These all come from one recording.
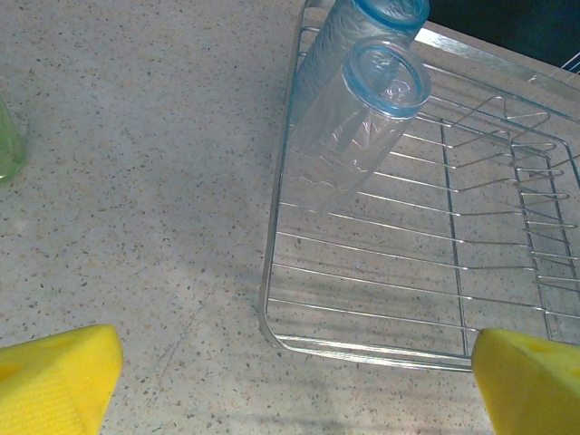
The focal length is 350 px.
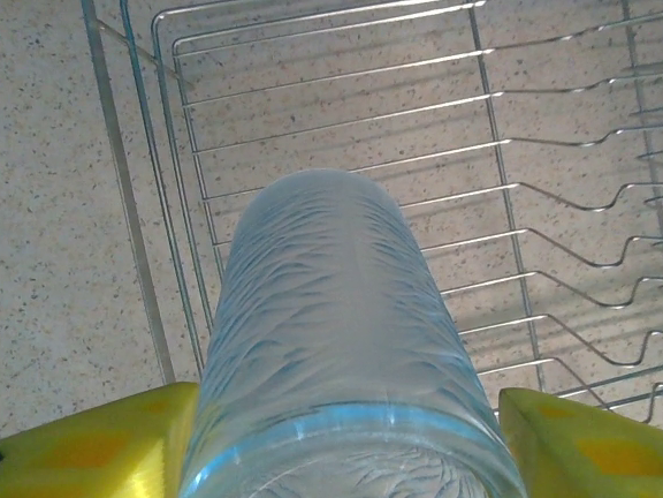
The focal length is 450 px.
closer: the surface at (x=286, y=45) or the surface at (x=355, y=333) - the surface at (x=355, y=333)
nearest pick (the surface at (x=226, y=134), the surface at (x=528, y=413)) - the surface at (x=528, y=413)
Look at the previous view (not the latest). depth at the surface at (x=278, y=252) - 33.3 cm
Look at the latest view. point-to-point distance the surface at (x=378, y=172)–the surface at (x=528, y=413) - 25.4 cm
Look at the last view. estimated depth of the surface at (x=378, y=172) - 31.5 cm
